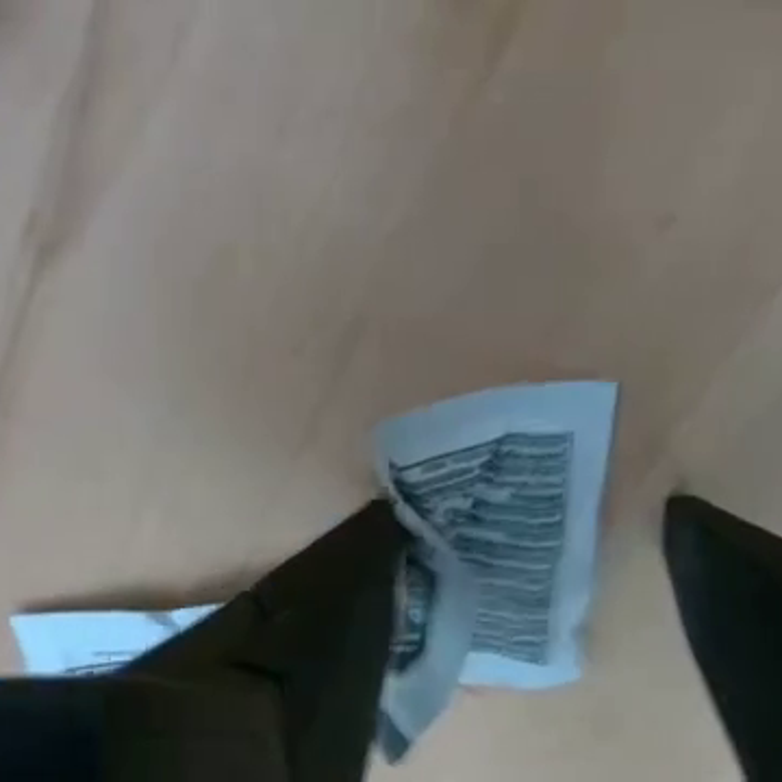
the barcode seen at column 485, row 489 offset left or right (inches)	left by 0.3
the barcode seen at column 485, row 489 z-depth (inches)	4.0
